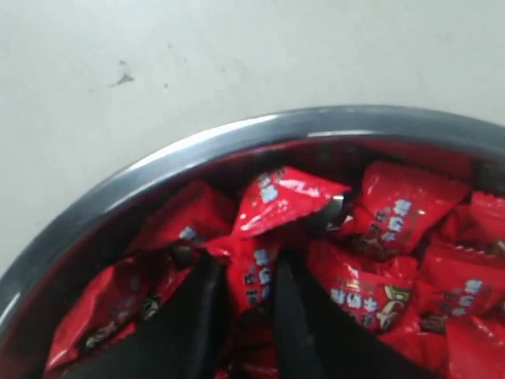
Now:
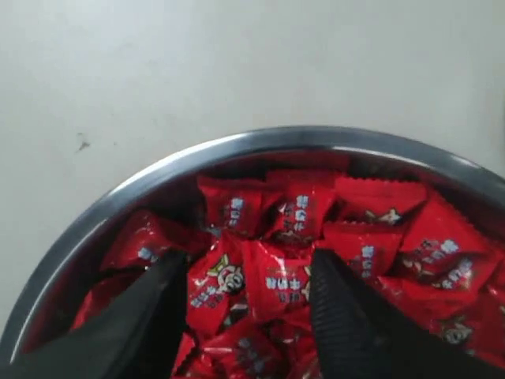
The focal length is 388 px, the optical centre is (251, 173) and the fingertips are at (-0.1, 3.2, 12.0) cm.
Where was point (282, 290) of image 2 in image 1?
[353, 308]
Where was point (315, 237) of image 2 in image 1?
[402, 252]
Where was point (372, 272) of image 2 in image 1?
[470, 310]
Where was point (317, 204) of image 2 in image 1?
[421, 215]
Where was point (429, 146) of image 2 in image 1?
out of view
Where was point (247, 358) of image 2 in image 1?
out of view
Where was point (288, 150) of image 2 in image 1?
[407, 142]
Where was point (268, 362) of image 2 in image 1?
out of view
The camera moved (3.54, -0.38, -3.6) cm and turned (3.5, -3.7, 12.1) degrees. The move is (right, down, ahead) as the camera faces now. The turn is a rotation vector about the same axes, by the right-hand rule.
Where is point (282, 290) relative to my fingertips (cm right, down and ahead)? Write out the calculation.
Match in image 1: (353, 308)
Lens distortion: small
With the camera's turn undone = (353, 308) rotated by (-3.5, 3.7, -12.1) degrees = (413, 310)
Parallax in x = 413 − 282 = 131 px
Pixels from centre = 413 − 251 = 162 px
Depth = (focal length × move right − pixels from centre × move ahead) / parallax = (388 × 3.54 − 162 × (-3.6)) / 131 = (1373.52 − (-583.2)) / 131 = 1956.72 / 131 = 14.9 cm
Right of the camera = (x − centre x) × depth / focal length = (282 − 251) × 14.9 / 388 = 1.2 cm
Down from the camera = (y − centre y) × depth / focal length = (290 − 173) × 14.9 / 388 = 4.5 cm
From the fingertips = (right, down, depth) − fingertips = (1.2, 4.5, 14.9) − (-0.1, 3.2, 12.0) = (1.3, 1.3, 2.9) cm
Between the fingers? no
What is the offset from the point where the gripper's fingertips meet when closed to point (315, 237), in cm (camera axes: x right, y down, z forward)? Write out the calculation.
Match in image 1: (402, 252)
Lens distortion: small
With the camera's turn undone = (402, 252) rotated by (-3.5, 3.7, -12.1) degrees = (450, 242)
Parallax in x = 450 − 315 = 135 px
Pixels from centre = 450 − 251 = 199 px
Depth = (focal length × move right − pixels from centre × move ahead) / parallax = (388 × 3.54 − 199 × (-3.6)) / 135 = (1373.52 − (-716.4)) / 135 = 2089.92 / 135 = 15.5 cm
Right of the camera = (x − centre x) × depth / focal length = (315 − 251) × 15.5 / 388 = 2.6 cm
Down from the camera = (y − centre y) × depth / focal length = (237 − 173) × 15.5 / 388 = 2.6 cm
From the fingertips = (right, down, depth) − fingertips = (2.6, 2.6, 15.5) − (-0.1, 3.2, 12.0) = (2.7, -0.6, 3.5) cm
Between the fingers? no
